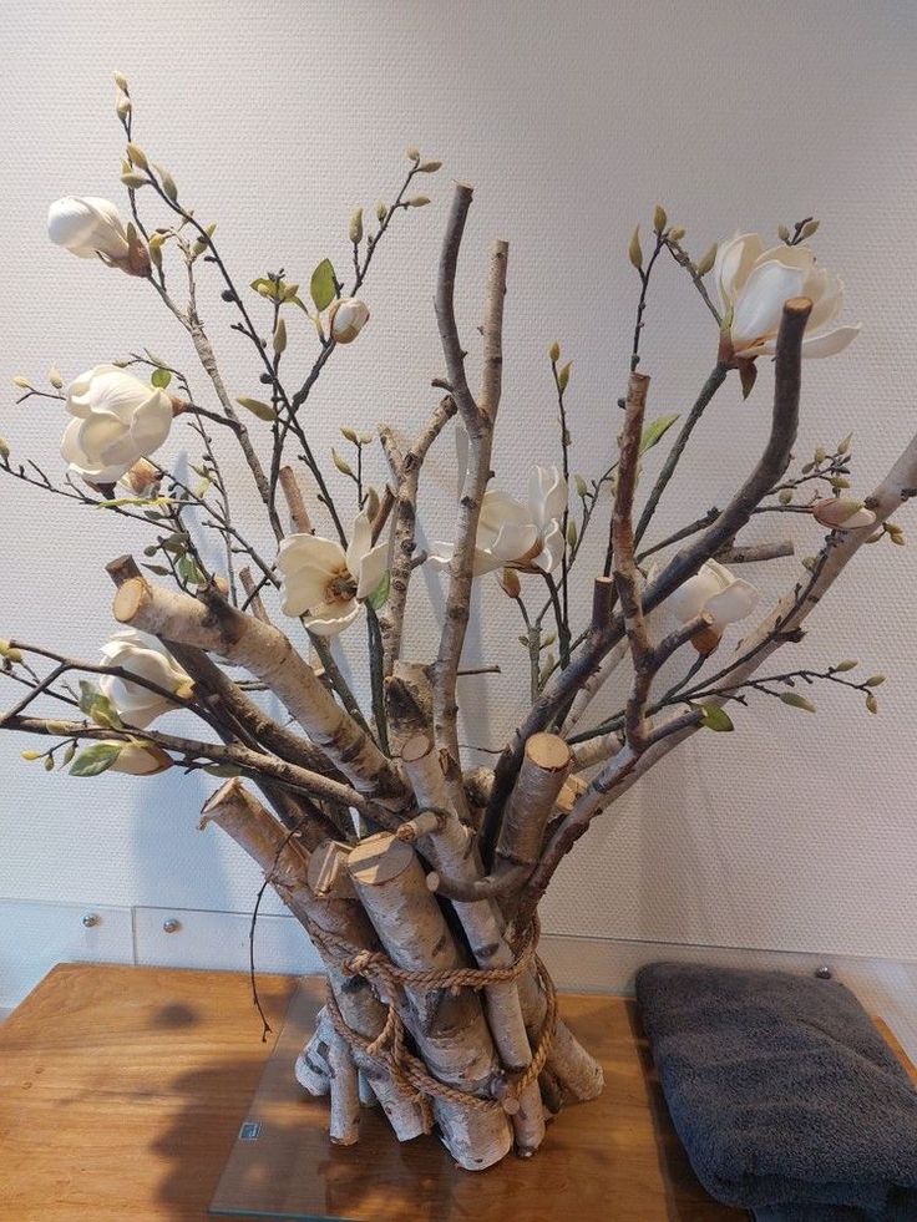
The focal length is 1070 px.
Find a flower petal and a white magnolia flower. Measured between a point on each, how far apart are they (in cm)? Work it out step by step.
Flower petal: pixel (735, 264), depth: about 77.4 cm
White magnolia flower: pixel (769, 292), depth: about 73.8 cm
Difference in the image plane: about 3.4 cm
Depth difference = 77.4 - 73.8 = 3.6 cm
Straight-line distance = sqrt(difference in the image plane^2 + depth difference^2) = sqrt(3.4^2 + 3.6^2) = 5.0 cm
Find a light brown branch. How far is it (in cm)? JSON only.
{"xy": [273, 670], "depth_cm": 79.1}
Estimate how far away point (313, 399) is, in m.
1.179
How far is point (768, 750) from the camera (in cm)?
122.0
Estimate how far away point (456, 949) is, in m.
0.988
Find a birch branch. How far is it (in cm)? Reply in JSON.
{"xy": [472, 475], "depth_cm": 88.6}
